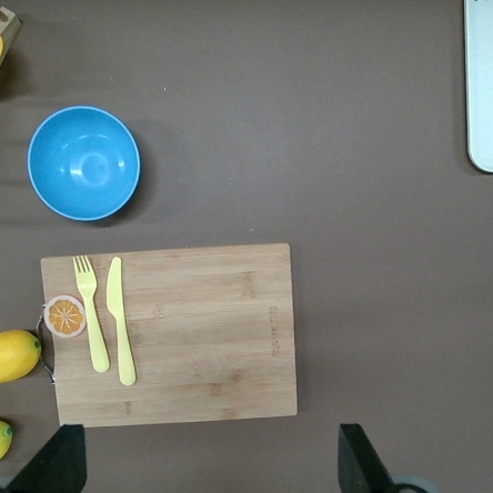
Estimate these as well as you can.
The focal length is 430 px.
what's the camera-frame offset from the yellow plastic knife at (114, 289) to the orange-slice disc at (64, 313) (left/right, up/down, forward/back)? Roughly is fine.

Left by 68 millimetres; down by 33 millimetres; forward by 3 millimetres

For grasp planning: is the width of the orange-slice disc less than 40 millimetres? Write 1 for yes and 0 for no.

0

